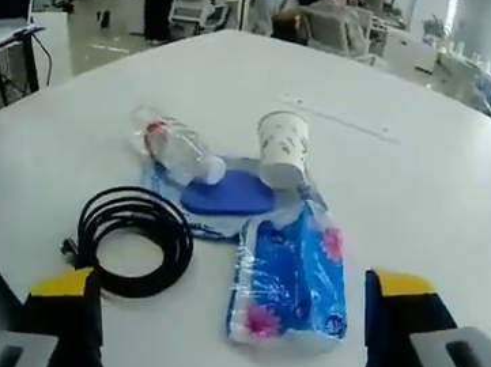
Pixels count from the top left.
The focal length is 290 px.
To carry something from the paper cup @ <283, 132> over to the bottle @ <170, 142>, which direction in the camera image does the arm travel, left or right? left
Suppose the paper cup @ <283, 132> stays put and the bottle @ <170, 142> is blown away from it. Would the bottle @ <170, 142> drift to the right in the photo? no
